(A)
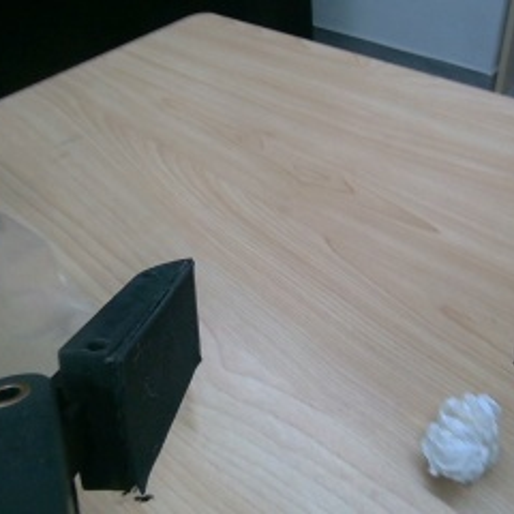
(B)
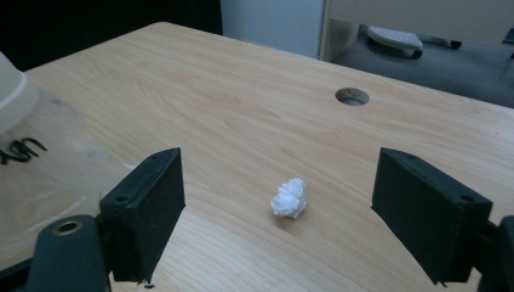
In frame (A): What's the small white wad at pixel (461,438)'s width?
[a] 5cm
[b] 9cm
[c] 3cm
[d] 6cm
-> [c] 3cm
